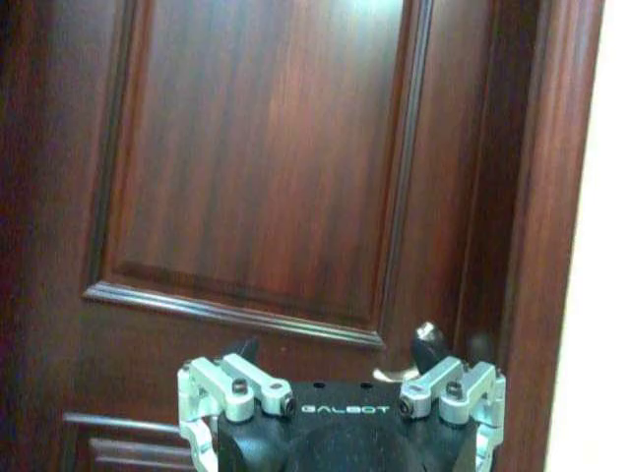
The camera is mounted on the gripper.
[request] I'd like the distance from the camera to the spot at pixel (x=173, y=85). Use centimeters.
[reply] Roughly 44.4 centimeters from the viewpoint.
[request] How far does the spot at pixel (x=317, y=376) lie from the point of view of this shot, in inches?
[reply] The camera is 18.7 inches from the spot at pixel (x=317, y=376).
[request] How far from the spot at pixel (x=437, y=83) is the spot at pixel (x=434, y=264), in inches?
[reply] It's about 8.5 inches.
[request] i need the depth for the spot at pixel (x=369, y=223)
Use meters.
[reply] Approximately 0.495 meters.
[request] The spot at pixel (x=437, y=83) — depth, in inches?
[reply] It's 20.0 inches away.
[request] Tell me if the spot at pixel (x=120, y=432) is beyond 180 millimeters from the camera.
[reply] yes
